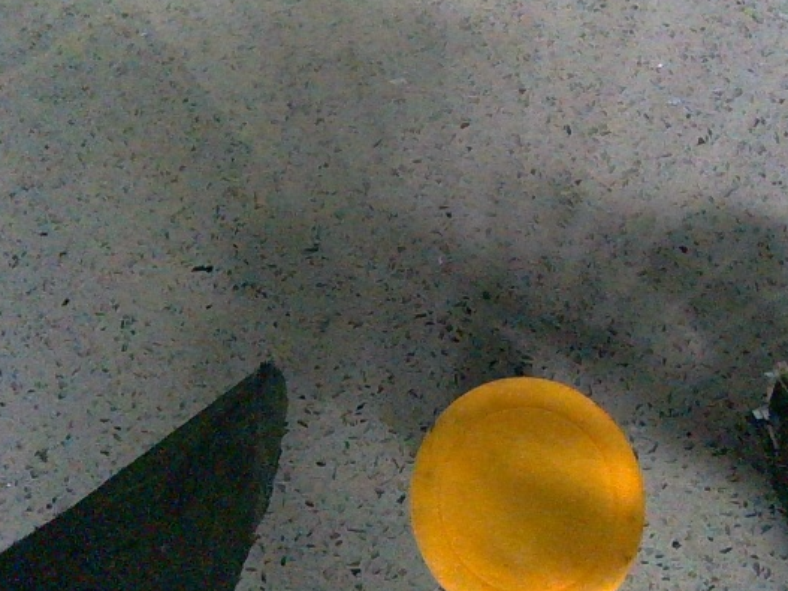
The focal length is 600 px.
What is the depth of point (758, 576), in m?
0.148
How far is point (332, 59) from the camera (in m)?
0.223
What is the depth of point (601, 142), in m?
0.202
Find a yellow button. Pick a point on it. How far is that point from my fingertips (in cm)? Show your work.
Where the fingertips would meet: pixel (521, 387), depth ≈ 10.2 cm
Yellow button: pixel (527, 498), depth ≈ 8.8 cm
Forward = object depth - fingertip depth = 8.8 - 10.2 = -1.4 cm
Right of the fingertips ≈ 0.0 cm
Down from the fingertips ≈ 1.4 cm
Distance = √(forward² + right² + down²) = √((-1.4)² + 0.0² + 1.4²) = 2.0 cm
